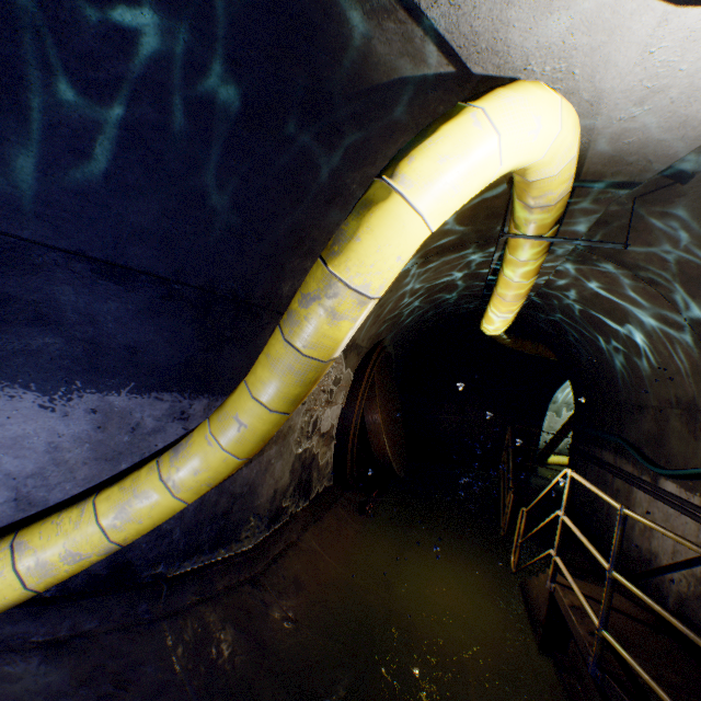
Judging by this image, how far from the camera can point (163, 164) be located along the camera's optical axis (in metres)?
2.39

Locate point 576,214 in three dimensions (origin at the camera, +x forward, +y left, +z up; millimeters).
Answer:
(3342, -2157, 1300)

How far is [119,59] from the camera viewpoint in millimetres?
2008

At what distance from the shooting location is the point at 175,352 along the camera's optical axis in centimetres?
289

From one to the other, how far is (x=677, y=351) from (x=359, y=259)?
4.62 m

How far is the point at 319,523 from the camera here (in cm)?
526

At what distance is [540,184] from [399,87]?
3.83ft

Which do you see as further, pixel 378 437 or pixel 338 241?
pixel 378 437

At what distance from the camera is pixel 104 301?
102 inches

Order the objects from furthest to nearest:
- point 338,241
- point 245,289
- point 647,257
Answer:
point 647,257
point 245,289
point 338,241

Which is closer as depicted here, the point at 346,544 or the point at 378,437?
the point at 346,544

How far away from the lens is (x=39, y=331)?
8.05 feet

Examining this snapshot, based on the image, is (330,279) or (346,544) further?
(346,544)

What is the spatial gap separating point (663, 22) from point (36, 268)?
3.80m

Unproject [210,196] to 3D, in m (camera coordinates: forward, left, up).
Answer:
(2.61, 1.04, 1.15)

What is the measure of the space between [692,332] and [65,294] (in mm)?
5940

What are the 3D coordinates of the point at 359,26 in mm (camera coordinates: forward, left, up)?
(1991, -53, 1839)

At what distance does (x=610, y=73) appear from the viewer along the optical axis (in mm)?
1924

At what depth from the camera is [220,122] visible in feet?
7.62

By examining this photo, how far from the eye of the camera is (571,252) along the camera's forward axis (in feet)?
14.4

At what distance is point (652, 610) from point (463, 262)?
15.3 feet

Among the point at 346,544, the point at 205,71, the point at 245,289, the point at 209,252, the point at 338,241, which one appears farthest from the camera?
the point at 346,544

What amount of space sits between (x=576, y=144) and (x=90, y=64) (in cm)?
295
